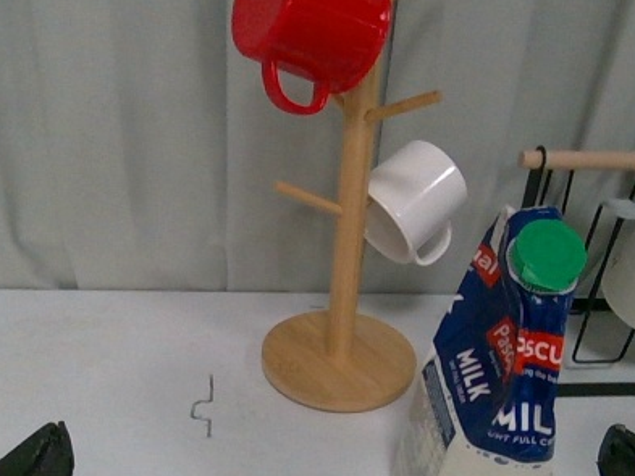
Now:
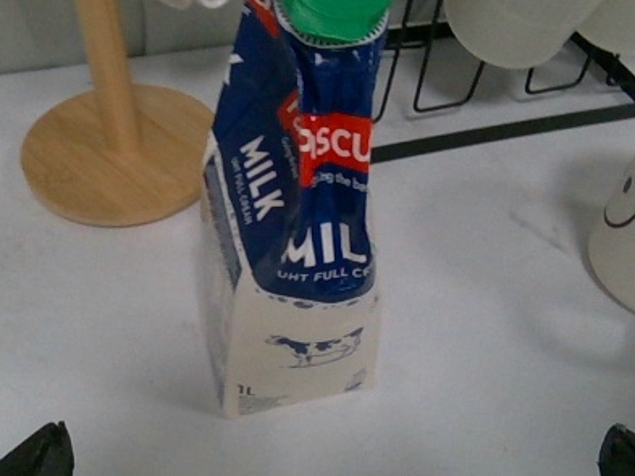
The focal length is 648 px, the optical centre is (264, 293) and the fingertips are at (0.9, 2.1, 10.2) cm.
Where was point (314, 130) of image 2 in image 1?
[526, 340]
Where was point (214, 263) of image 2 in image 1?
[425, 434]
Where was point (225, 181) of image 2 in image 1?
[443, 375]
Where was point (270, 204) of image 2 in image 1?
[479, 391]
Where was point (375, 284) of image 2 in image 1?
[553, 458]
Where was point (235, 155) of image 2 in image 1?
[452, 359]
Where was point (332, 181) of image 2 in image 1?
[532, 375]
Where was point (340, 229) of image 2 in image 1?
[534, 408]
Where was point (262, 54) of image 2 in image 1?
[479, 296]
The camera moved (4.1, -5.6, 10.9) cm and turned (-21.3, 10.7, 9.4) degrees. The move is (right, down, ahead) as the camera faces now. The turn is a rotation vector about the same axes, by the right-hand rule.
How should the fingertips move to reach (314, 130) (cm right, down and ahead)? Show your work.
Match in image 1: (526, 340)
Lens distortion: small
With the camera's turn undone = (526, 340) rotated by (21.3, -10.7, -9.4) degrees = (387, 63)
Parallax in x = 387 − 314 = 73 px
Pixels from centre = 387 − 264 = 123 px
Depth = (focal length × move right − pixels from centre × move ahead) / parallax = (648 × 4.1 − 123 × 10.9) / 73 = (2656.8 − 1340.7) / 73 = 1316.1 / 73 = 18.0 cm
Right of the camera = (x − centre x) × depth / focal length = (314 − 264) × 18.0 / 648 = 1.4 cm
Down from the camera = (y − centre y) × depth / focal length = (130 − 293) × 18.0 / 648 = -4.5 cm
Offset = (right, down, depth) − fingertips = (1.4, -4.5, 18.0) − (0.9, 2.1, 10.2) = (0.5, -6.6, 7.8) cm
Between the fingers? no
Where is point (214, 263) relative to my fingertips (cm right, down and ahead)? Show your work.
Match in image 1: (425, 434)
Lens distortion: small
With the camera's turn undone = (425, 434) rotated by (21.3, -10.7, -9.4) degrees = (300, 172)
Parallax in y = 172 − 263 = -91 px
Pixels from centre = 172 − 293 = -121 px
Depth = (focal length × move down − pixels from centre × move ahead) / parallax = (648 × (-5.6) − (-121) × 10.9) / (-91) = (-3628.8 − (-1318.9)) / (-91) = -2309.9 / (-91) = 25.4 cm
Right of the camera = (x − centre x) × depth / focal length = (214 − 264) × 25.4 / 648 = -2.0 cm
Down from the camera = (y − centre y) × depth / focal length = (263 − 293) × 25.4 / 648 = -1.2 cm
Offset = (right, down, depth) − fingertips = (-2.0, -1.2, 25.4) − (0.9, 2.1, 10.2) = (-2.9, -3.3, 15.2) cm
Between the fingers? no
